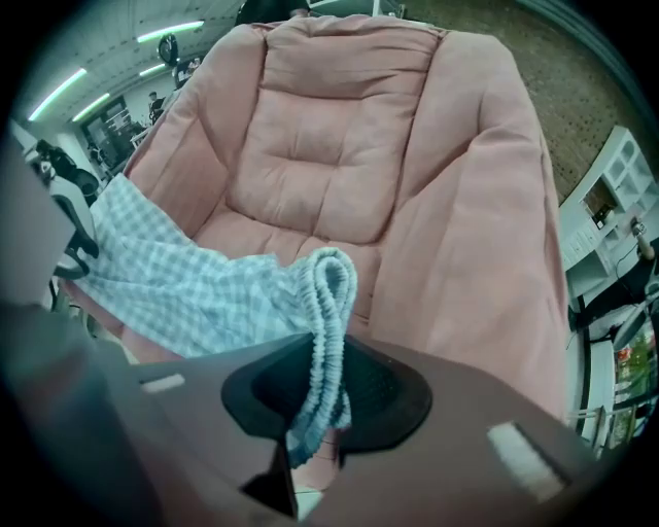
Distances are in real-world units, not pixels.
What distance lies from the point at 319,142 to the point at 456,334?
35.5 centimetres

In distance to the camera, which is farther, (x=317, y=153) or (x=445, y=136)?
(x=317, y=153)

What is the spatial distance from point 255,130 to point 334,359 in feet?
1.404

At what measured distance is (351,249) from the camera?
271 mm

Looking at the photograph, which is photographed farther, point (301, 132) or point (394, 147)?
point (301, 132)

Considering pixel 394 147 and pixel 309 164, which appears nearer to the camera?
pixel 394 147

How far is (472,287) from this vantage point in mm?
77

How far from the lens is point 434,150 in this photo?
17.0cm

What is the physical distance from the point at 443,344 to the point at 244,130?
476 millimetres

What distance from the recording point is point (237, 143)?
274 mm

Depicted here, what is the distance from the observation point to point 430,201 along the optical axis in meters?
0.150

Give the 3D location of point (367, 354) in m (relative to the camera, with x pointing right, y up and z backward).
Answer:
(0.019, -0.055, -0.079)

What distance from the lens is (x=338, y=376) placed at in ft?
0.320

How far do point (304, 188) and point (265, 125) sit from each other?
0.177 metres

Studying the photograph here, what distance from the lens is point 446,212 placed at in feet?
0.385

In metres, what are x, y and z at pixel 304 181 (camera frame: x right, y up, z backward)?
(-0.060, 0.156, -0.297)

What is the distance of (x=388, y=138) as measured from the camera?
8.71 inches
